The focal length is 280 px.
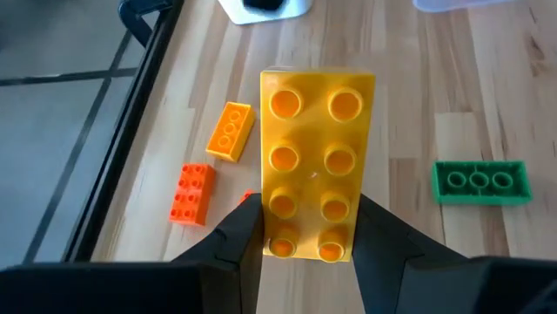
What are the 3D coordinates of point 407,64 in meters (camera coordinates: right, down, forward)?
(0.141, -0.104, 0.310)

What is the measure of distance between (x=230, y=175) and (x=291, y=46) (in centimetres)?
18.7

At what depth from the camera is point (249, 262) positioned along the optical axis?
7.0 centimetres

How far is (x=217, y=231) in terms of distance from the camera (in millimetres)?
74

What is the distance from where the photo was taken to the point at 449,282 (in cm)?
5.1

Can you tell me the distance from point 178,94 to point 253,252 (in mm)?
358

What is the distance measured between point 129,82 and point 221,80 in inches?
67.20

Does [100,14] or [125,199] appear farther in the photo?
[100,14]

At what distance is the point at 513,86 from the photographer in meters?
0.27

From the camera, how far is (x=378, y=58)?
12.74 inches

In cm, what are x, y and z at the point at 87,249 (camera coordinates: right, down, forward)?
(-21.9, 10.1, 31.7)

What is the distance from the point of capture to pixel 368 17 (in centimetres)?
35.3

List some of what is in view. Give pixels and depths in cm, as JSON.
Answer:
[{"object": "yellow block", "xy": [317, 166], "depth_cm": 8.6}]

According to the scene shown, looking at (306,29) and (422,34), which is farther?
(306,29)

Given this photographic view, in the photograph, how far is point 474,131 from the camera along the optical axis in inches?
10.31

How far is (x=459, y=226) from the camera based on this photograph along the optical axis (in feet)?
0.77

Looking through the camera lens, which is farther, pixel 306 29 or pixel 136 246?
pixel 306 29

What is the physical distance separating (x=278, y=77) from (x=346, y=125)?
24mm
